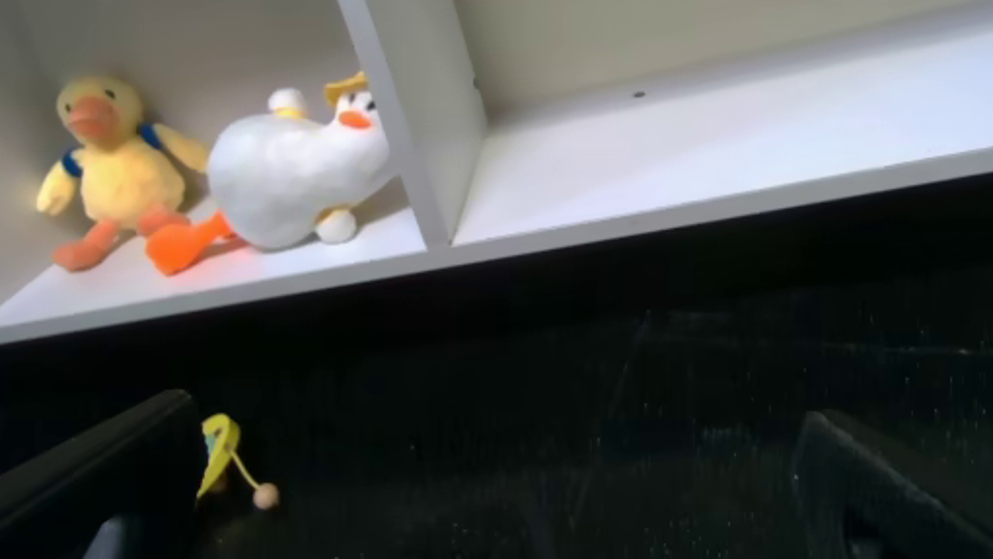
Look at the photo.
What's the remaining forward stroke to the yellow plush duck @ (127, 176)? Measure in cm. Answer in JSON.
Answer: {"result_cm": 31.4}
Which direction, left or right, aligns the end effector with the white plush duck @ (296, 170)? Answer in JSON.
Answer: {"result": "left"}
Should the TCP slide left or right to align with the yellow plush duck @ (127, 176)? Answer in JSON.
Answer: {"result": "left"}
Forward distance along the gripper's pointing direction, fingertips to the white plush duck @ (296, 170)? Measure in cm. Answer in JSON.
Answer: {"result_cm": 23.5}
